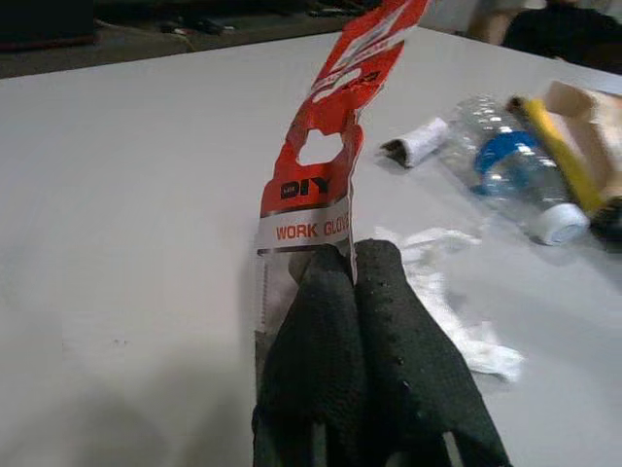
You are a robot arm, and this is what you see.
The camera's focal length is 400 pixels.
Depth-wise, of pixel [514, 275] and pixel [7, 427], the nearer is pixel [7, 427].
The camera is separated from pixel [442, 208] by 30.7 cm.
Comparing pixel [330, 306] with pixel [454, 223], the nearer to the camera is pixel [330, 306].
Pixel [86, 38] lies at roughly 81.6 cm from the camera.
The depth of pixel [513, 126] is 32.5 cm.
